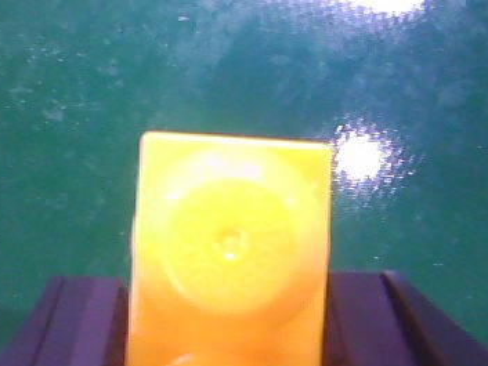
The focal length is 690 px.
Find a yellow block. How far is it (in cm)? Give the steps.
Position in the image: (232, 210)
Opposite edges: (130, 313), (321, 327)
Size in the image = sqrt((321 - 130)**2 + (327 - 313)**2) = 192 px
True size ~ 2.9 cm
Depth = focal length * true size / size in the image = 690 * 2.9 / 192 = 10.4 cm
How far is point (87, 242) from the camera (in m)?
0.28
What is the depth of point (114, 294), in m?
0.10
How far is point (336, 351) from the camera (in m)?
0.10
